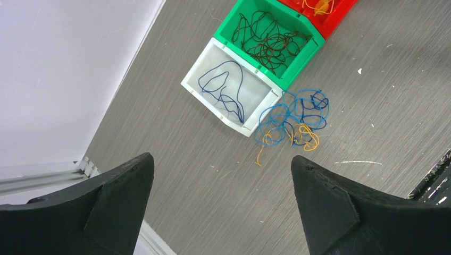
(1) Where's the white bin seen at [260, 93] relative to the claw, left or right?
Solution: right
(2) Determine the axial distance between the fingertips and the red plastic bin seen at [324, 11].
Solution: approx. 35.8cm
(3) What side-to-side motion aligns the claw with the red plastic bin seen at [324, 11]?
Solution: 18.8cm to the right
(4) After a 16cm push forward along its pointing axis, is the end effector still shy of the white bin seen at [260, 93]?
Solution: yes
